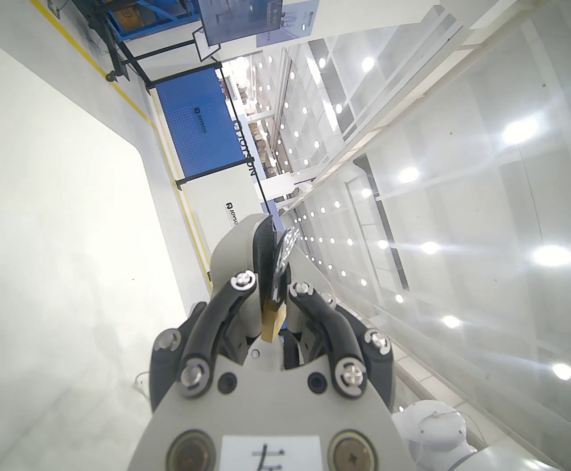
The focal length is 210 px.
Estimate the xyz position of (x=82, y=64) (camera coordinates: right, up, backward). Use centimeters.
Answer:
(-160.3, 140.6, -157.2)

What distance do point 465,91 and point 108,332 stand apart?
4.587 metres

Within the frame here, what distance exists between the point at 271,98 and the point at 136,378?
753.2 centimetres

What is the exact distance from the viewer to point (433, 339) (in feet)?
15.546

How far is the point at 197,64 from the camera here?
299.0cm

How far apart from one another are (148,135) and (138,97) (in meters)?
0.532

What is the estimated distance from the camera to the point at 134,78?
2.650 m

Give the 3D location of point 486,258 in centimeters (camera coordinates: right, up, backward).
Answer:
(339.8, -37.8, -328.1)

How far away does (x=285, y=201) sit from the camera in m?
6.965

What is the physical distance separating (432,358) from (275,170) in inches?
262.99

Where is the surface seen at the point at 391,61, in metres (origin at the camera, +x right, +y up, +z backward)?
(2.073, 3.174, -3.683)

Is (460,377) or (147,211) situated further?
(460,377)

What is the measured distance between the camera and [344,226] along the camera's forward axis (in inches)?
270.37

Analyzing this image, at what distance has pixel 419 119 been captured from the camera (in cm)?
366.3

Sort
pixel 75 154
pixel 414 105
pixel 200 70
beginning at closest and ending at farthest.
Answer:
pixel 75 154, pixel 200 70, pixel 414 105

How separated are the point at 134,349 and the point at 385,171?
536.5 centimetres

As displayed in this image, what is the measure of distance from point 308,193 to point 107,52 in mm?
5923

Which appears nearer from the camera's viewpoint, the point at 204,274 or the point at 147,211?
the point at 147,211

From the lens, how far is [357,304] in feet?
23.718

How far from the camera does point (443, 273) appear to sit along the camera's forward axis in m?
4.083

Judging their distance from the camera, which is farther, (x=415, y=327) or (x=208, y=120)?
(x=415, y=327)

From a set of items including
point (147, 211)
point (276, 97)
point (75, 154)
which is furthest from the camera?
point (276, 97)

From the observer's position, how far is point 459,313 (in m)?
3.962
